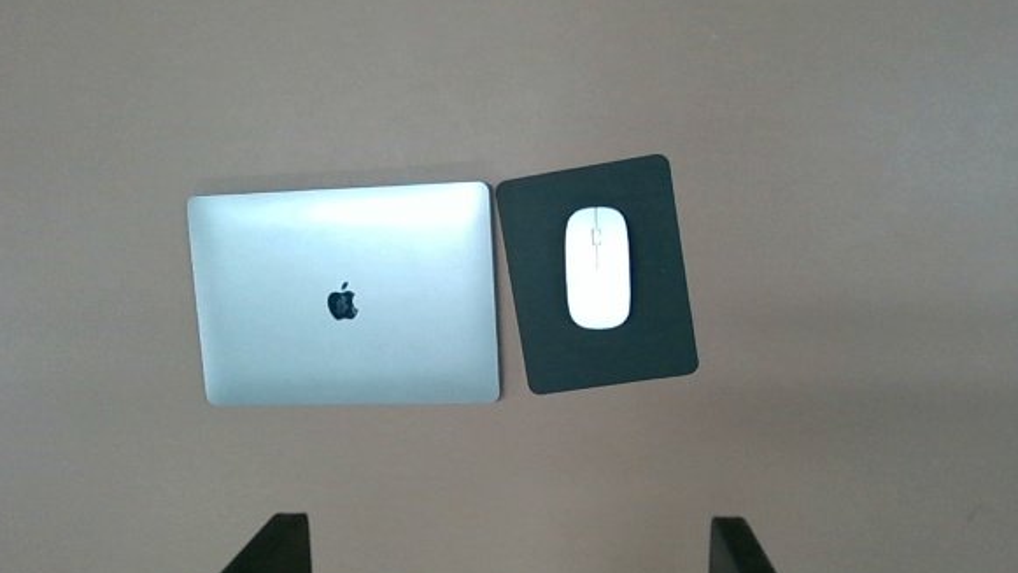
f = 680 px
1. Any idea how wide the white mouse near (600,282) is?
~0.057 meters
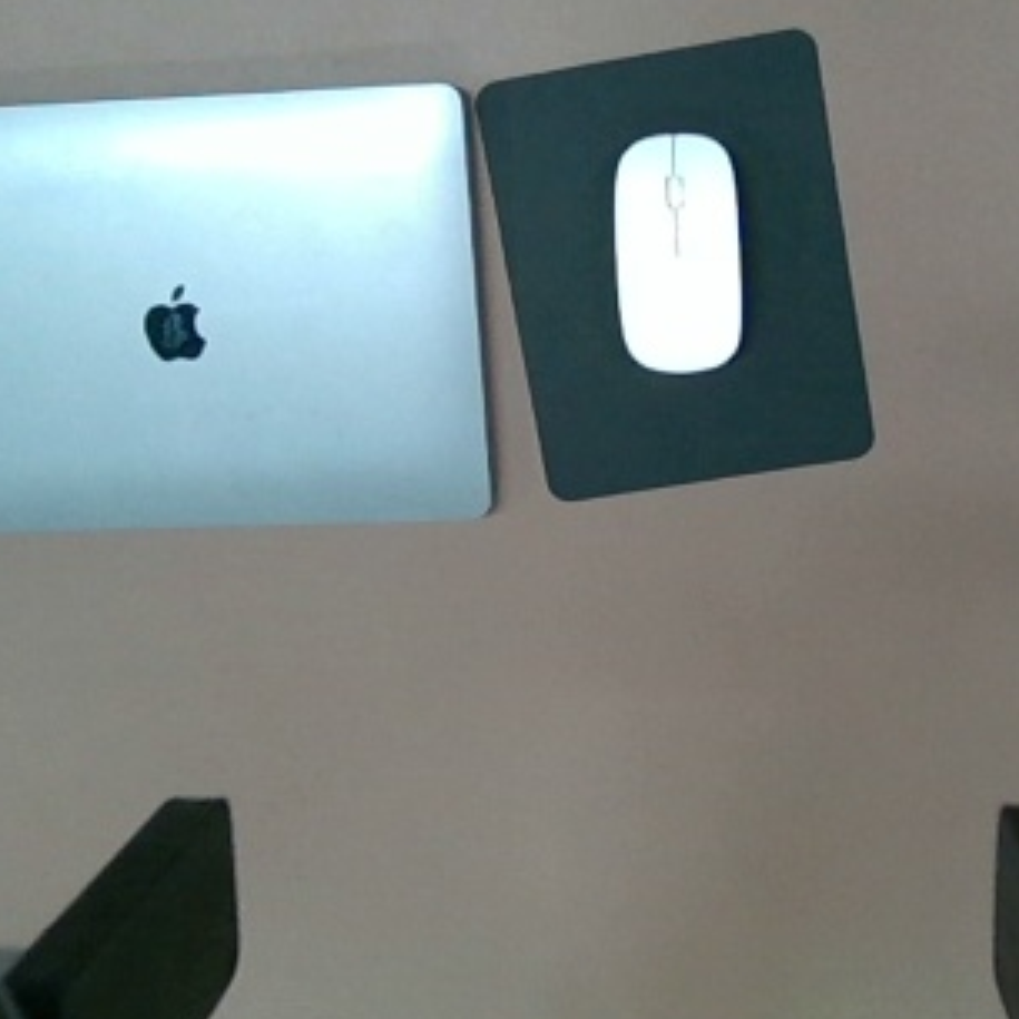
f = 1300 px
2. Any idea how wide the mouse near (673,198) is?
~0.058 meters
